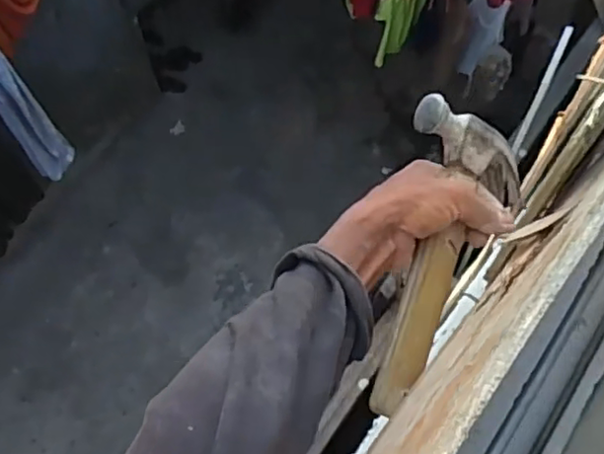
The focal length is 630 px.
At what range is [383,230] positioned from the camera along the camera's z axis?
47.4 centimetres

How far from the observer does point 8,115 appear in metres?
1.957

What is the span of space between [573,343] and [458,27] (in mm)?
2174

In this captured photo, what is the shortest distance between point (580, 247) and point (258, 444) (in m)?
0.187

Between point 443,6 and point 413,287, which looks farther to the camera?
point 443,6

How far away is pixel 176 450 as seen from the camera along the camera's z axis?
0.315 meters

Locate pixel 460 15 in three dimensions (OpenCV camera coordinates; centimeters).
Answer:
(58.4, -78.1, 232.5)

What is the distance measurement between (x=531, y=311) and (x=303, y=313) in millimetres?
177

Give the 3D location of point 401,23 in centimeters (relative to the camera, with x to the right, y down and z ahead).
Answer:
(38.6, -79.2, 245.1)

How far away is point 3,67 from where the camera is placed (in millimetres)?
1759

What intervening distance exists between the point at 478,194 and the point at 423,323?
116mm

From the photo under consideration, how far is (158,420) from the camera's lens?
33.9 centimetres

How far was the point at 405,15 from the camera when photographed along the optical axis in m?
2.426

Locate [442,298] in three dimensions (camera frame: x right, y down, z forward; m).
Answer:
(0.113, 0.058, 0.508)

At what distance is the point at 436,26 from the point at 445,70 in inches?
7.43

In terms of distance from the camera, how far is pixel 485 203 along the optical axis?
0.519m

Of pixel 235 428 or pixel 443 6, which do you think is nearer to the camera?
pixel 235 428

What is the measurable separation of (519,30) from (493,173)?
1.993 metres

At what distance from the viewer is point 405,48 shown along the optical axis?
8.526 feet

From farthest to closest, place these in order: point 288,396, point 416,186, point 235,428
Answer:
point 416,186, point 288,396, point 235,428

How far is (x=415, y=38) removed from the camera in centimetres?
252.7

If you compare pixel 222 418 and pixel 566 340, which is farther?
pixel 566 340

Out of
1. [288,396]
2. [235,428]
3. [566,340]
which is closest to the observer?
[235,428]
